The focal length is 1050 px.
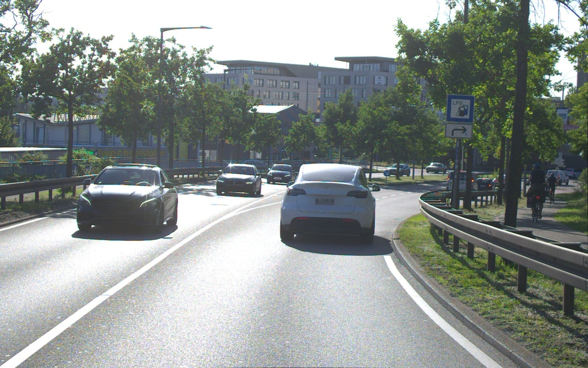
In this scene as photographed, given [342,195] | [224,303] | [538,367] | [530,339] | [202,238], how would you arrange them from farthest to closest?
[202,238] > [342,195] > [224,303] > [530,339] > [538,367]

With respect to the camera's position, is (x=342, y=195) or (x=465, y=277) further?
(x=342, y=195)

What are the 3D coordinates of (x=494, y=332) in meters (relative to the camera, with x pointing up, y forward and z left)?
(-1.37, 9.56, -1.84)

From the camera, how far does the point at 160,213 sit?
2275cm

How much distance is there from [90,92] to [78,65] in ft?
6.57

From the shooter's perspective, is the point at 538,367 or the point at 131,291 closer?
the point at 538,367

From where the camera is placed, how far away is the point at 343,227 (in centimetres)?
2016

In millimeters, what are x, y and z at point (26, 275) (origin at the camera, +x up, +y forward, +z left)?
(-1266, 13996, 3543)

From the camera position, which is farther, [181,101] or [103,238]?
[181,101]

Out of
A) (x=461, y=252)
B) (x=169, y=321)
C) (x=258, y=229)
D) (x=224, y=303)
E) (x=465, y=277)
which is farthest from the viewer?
(x=258, y=229)

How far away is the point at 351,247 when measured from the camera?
20.8 meters

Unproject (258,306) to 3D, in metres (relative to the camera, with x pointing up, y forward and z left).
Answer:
(-1.38, 11.49, 0.36)

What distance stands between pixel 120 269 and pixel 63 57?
2543 centimetres

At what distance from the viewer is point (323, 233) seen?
20451mm

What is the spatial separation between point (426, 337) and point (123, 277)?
577cm

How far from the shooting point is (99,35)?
3967cm

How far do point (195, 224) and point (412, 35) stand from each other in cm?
738

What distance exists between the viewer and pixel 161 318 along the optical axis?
10442 mm

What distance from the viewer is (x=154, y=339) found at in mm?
9269

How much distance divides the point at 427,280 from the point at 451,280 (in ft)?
1.22

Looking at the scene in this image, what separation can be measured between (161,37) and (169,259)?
164 ft

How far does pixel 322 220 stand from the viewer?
20.2 m

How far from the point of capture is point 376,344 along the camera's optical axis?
9.22m
